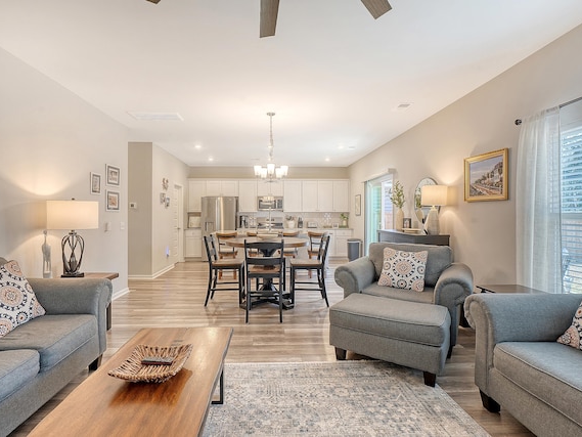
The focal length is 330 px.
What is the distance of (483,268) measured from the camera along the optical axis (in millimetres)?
3565

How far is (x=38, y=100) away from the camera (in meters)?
3.15

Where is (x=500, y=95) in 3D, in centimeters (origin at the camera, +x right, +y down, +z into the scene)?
(204, -119, 326)

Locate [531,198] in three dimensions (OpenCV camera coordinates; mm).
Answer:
(2001, -170, 2802)

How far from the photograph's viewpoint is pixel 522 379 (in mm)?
1736

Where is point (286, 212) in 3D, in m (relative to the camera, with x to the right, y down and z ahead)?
(-0.12, -0.17, 9.24)

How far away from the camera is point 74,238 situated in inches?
142

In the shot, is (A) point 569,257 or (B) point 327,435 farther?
(A) point 569,257

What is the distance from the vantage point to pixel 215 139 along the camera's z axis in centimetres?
592

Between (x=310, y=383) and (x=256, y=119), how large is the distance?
3.51m

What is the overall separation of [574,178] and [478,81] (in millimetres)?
1418

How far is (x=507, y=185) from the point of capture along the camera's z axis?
319 cm

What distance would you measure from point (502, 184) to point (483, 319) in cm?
176

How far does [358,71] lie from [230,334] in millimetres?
2591

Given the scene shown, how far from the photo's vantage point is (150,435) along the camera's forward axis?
3.72 feet

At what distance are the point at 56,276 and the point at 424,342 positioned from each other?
3544 millimetres

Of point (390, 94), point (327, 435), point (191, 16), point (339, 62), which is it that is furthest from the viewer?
point (390, 94)

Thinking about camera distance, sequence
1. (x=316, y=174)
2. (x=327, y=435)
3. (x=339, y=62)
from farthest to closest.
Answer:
(x=316, y=174) → (x=339, y=62) → (x=327, y=435)

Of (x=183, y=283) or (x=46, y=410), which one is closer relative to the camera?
(x=46, y=410)

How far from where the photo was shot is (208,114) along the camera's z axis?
442 cm

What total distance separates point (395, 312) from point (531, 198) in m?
1.53

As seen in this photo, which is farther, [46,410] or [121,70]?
[121,70]

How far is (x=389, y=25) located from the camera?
7.90 feet
